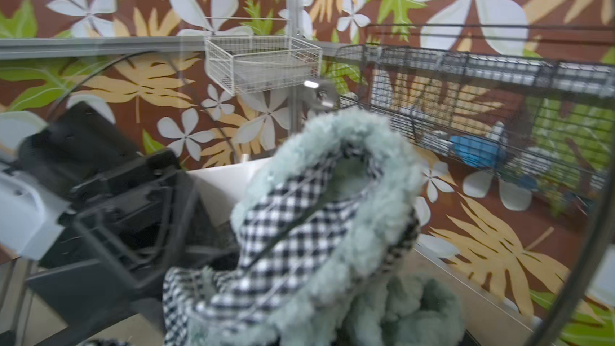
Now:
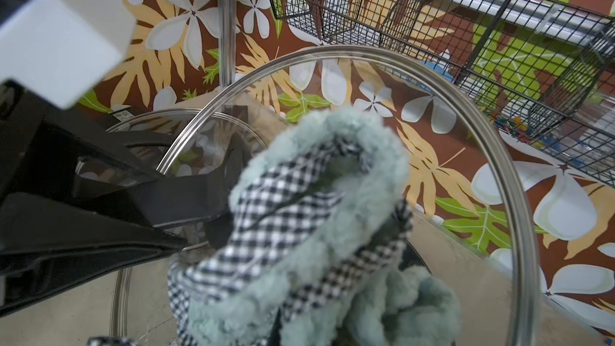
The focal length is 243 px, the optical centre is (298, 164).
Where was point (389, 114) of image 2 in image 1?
[450, 189]
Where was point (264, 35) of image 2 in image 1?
hidden
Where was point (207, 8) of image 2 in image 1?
[280, 108]
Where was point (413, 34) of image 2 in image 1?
[457, 111]
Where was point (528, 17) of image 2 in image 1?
[584, 84]
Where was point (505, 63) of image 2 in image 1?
[573, 130]
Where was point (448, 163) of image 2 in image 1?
[536, 247]
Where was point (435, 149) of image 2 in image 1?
[513, 229]
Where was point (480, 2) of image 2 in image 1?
[522, 77]
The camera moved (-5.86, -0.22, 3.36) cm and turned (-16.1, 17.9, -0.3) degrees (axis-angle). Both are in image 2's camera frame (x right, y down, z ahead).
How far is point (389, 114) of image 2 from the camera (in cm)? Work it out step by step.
Match in image 1: (450, 189)
Lens distortion: small
Without the rotation = (450, 189) rotated by (16.1, -17.9, 0.3) degrees = (360, 121)
Parallax in x = 360 - 389 = -29 px
Pixels from centre = 360 - 298 = 62 px
Depth = (focal length * move right - pixels from centre * move ahead) / parallax = (243 * (-5.86) - 62 * 3.36) / (-29) = (-1423.98 - 208.32) / (-29) = -1632.3 / (-29) = 56.3 cm
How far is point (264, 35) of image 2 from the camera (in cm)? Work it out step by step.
Match in image 1: hidden, so can't triangulate
Depth by eye ~ 68.0 cm
